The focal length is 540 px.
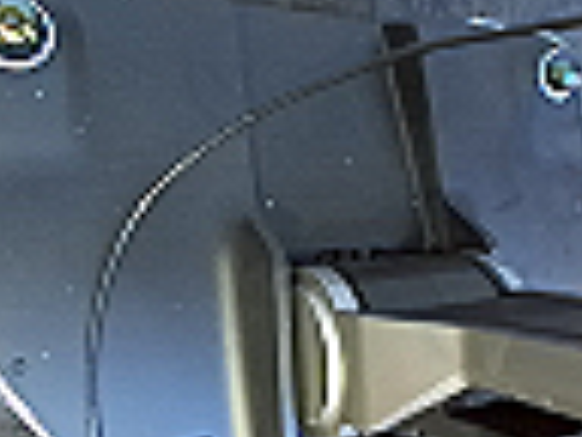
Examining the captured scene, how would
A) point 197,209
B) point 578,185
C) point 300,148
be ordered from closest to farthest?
1. point 197,209
2. point 300,148
3. point 578,185

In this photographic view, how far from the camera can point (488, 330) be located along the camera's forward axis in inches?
10.35

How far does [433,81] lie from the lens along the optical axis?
546 millimetres

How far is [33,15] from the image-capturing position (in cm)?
38.1

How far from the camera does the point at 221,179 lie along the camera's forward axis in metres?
0.433

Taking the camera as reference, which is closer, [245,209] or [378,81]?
[245,209]

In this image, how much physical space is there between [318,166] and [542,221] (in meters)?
0.255

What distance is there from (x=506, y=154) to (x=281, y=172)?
247 mm

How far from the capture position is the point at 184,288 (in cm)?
40.3

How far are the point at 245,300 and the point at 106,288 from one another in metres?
0.101

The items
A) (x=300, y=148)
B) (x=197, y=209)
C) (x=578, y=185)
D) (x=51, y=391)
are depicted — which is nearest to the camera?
(x=51, y=391)

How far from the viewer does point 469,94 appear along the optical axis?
1.852ft

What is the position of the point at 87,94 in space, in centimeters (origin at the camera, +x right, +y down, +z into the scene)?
(-14.9, -9.1, 39.9)

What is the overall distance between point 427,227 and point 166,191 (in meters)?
0.261

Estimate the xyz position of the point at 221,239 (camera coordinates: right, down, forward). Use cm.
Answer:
(-5.4, 1.7, 42.2)

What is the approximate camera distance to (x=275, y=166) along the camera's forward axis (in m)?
0.488

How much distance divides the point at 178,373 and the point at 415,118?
33.6 centimetres

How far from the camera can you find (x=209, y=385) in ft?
1.298

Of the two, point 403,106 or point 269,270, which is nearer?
point 269,270

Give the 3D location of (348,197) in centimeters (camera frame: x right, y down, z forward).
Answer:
(5.4, -2.0, 51.3)

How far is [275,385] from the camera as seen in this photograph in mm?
386

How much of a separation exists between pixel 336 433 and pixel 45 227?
247 mm

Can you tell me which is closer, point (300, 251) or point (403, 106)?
point (300, 251)
